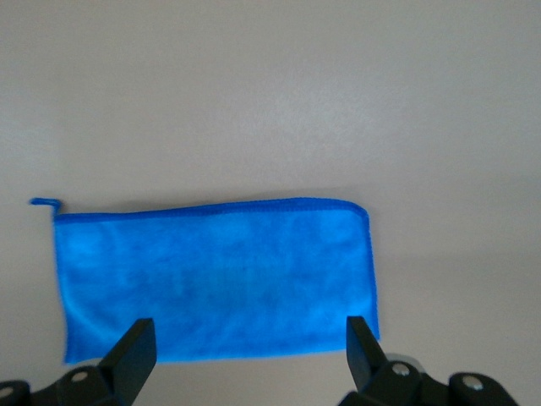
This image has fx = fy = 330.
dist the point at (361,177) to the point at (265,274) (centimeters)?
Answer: About 13.0 cm.
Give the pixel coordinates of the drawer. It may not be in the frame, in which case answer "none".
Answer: none
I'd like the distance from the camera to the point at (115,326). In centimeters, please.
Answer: About 31.7 cm.
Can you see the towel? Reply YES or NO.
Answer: YES.
